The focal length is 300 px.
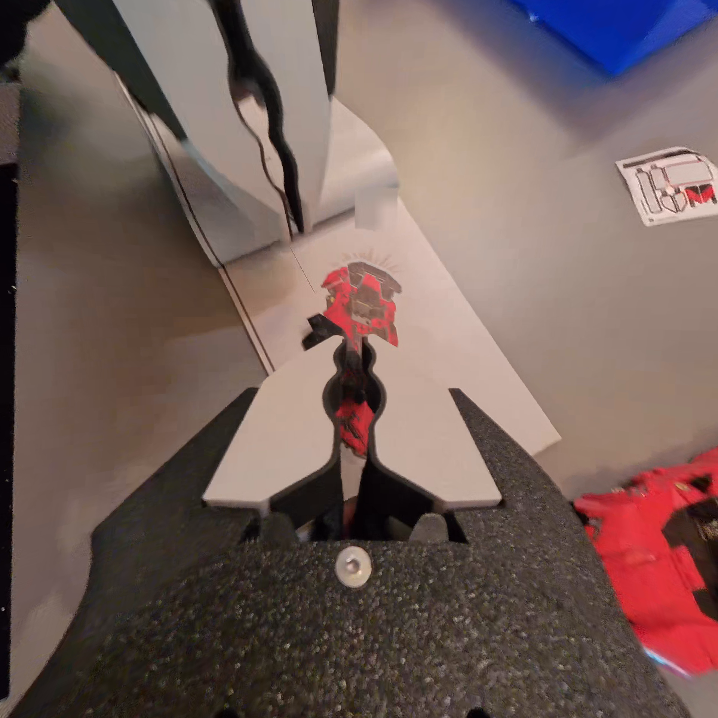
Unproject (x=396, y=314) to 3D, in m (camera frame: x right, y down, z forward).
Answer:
(0.023, -0.027, 0.183)

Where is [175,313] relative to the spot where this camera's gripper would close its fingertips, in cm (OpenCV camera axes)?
(-10.8, -1.8, 3.5)

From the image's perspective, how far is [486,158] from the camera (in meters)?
0.21

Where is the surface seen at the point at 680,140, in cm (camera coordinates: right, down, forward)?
(23.5, -16.0, 22.0)

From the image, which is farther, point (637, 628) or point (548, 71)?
point (548, 71)

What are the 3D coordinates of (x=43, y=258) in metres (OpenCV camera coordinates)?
(-0.195, -0.062, 0.186)

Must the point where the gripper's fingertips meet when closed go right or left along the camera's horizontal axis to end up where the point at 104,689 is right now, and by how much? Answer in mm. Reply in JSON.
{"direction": "left", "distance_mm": 30}

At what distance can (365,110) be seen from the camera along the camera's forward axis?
8.72 inches

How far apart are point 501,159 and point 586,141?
6.7cm

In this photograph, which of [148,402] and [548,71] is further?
[548,71]

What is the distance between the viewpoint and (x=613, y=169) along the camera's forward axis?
21.3 cm

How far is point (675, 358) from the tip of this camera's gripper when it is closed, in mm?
194

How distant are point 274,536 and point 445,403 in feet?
0.19

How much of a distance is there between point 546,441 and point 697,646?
9.0cm

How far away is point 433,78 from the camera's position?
0.23 metres

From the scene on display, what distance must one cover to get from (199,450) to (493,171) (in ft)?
0.80

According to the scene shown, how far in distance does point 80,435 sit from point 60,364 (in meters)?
0.04

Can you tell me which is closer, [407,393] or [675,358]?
[407,393]

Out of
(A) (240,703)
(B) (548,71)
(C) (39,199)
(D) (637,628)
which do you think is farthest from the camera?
(B) (548,71)

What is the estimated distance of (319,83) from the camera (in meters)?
0.12

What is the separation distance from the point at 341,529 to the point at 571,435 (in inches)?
5.34

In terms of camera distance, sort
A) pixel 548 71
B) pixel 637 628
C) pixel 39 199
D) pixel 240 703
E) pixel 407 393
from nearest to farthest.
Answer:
pixel 240 703 → pixel 407 393 → pixel 637 628 → pixel 39 199 → pixel 548 71

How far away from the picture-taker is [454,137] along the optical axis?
0.22 metres

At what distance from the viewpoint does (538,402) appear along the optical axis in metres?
0.17

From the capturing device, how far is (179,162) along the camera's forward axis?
0.20 m

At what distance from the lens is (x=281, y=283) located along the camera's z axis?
18.6cm

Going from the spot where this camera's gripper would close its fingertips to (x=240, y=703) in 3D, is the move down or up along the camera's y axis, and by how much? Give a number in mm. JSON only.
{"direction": "down", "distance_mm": 51}
